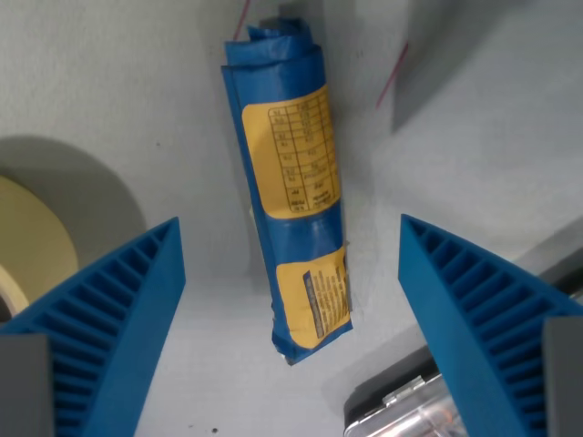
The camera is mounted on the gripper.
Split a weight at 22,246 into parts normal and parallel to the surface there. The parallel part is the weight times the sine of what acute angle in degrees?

88°

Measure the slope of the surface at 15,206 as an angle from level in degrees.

89°

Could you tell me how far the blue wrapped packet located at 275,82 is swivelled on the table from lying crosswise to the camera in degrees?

82°

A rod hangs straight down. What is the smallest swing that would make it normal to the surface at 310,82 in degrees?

27°

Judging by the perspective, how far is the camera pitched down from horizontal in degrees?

64°

